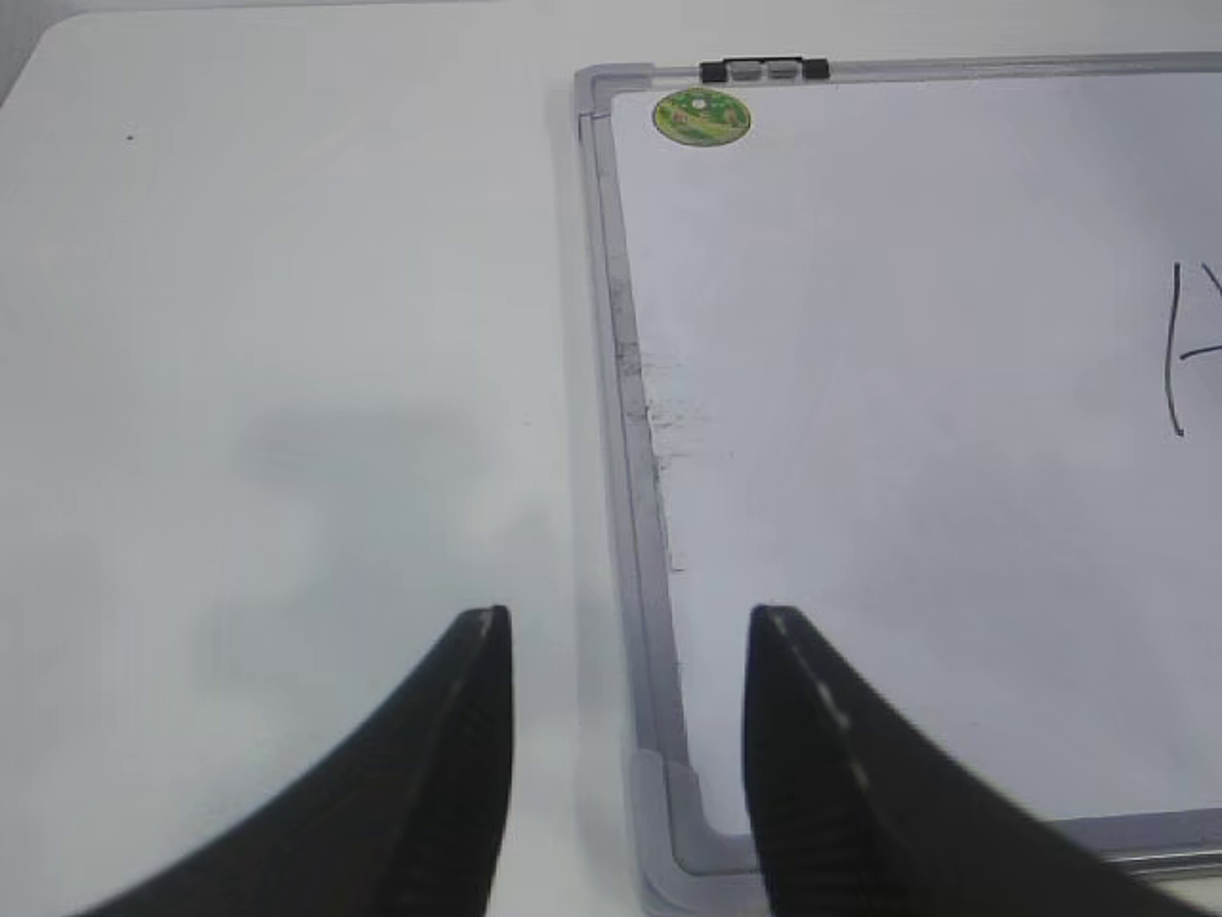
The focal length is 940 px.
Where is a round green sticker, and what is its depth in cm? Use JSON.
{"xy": [697, 115], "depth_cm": 49.2}
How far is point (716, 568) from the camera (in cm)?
33.0
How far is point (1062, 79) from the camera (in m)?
0.520
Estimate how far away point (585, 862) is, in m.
0.272
